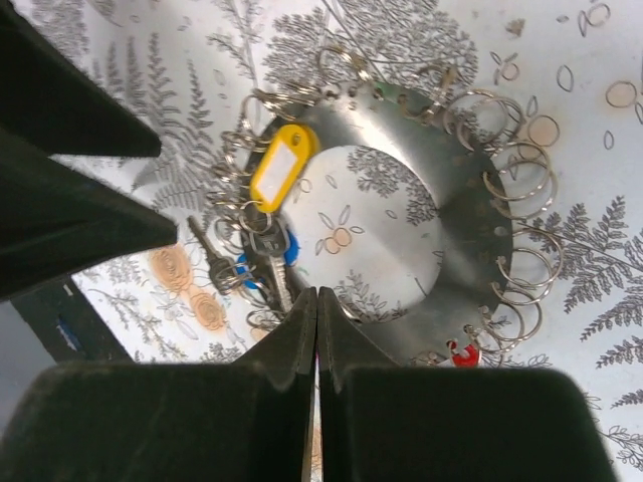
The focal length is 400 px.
Measured across, the yellow-tagged key comes to 2.2 cm.
The image puts the yellow-tagged key at a depth of 19.6 cm.
The red tag at x=462, y=353 lies at a distance from the yellow-tagged key at x=277, y=166 of about 12.6 cm.
